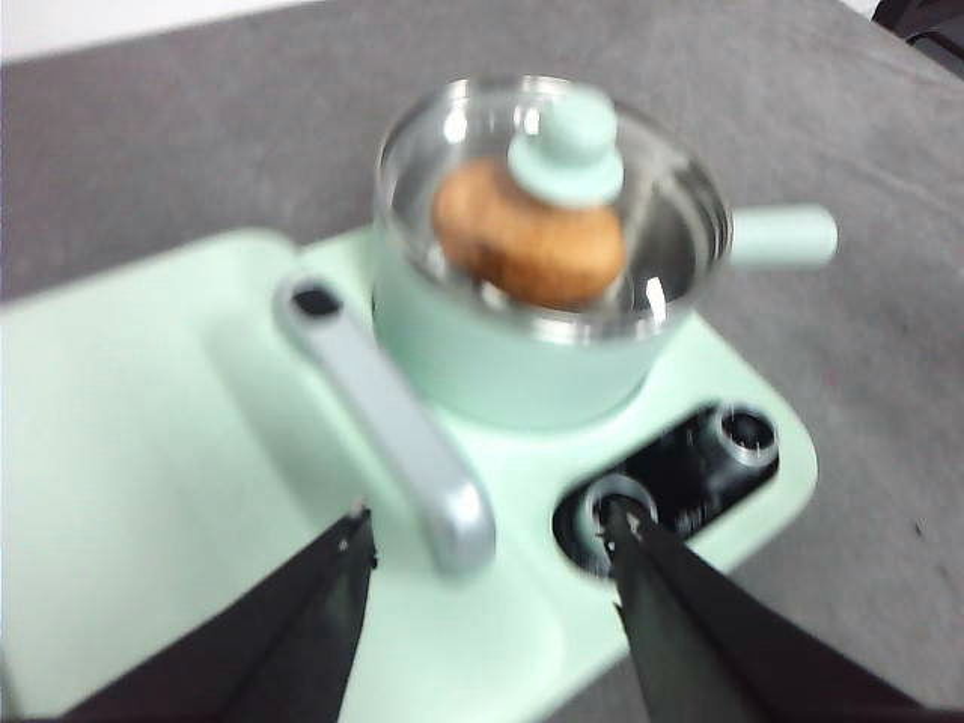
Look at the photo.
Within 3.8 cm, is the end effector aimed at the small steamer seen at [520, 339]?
Yes
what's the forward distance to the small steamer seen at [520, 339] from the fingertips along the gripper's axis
14.9 cm
